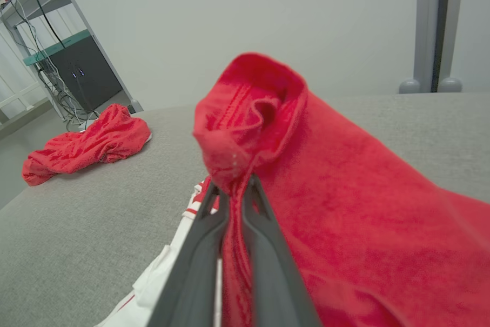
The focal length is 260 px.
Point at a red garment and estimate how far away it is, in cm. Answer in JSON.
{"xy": [113, 139], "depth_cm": 39.0}
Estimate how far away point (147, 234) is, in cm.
24.8
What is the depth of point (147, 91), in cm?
100.6
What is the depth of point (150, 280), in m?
0.188
